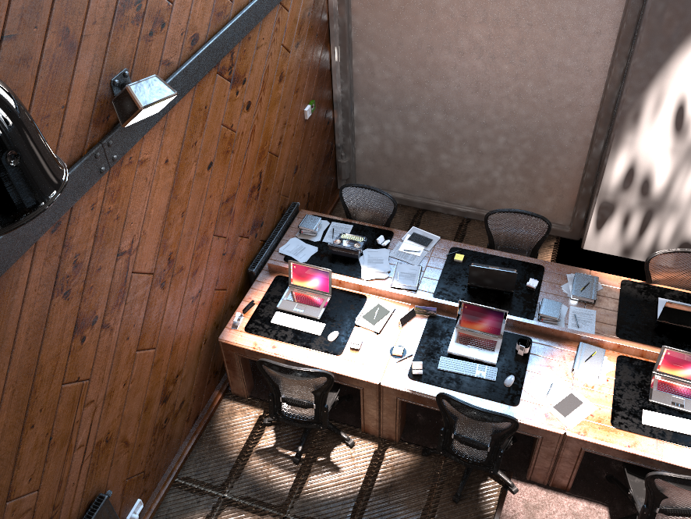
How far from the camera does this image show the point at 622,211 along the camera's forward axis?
6.63 m

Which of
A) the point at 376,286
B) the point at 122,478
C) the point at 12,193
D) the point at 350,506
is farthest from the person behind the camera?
the point at 376,286

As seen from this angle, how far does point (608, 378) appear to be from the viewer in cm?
515

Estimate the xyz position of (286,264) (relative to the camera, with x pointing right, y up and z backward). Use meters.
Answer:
(-0.51, -0.05, -6.04)

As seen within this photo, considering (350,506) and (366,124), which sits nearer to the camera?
(350,506)

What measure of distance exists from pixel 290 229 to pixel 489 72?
2.39 meters

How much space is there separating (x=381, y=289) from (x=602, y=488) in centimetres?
232

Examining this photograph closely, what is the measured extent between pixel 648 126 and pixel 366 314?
2.96 meters

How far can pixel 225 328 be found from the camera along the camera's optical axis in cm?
565

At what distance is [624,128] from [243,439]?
167 inches

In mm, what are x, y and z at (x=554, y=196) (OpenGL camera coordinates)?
(2185, 659, -7173)

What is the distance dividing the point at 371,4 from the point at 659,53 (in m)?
2.58

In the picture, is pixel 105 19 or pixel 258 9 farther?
pixel 258 9

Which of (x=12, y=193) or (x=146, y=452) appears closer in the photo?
(x=12, y=193)

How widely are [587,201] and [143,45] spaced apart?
15.6 feet

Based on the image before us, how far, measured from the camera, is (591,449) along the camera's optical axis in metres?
4.85

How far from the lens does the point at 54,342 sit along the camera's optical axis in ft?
12.6

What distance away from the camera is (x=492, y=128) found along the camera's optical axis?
272 inches

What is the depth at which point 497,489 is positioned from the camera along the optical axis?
210 inches

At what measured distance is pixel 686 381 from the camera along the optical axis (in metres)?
5.07

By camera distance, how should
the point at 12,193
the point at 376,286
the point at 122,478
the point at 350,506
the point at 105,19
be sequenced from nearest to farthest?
the point at 12,193 < the point at 105,19 < the point at 122,478 < the point at 350,506 < the point at 376,286

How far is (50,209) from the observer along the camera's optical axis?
3.51m

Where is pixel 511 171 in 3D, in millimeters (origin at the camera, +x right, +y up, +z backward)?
(1724, 916, -7161)
